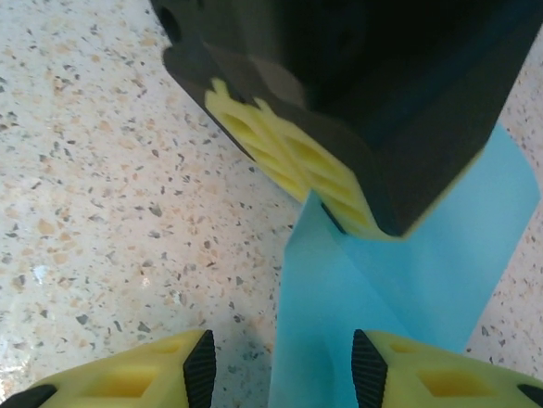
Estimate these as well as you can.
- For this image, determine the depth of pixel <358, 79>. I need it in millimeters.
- Somewhere near 46 mm.
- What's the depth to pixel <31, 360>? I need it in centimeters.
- 10.3 cm, roughly.
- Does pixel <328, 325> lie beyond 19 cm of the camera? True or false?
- false
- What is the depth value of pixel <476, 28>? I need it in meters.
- Roughly 0.055 m from the viewpoint.
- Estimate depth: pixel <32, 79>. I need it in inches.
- The depth is 4.8 in.
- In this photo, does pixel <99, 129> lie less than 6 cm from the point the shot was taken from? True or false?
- false
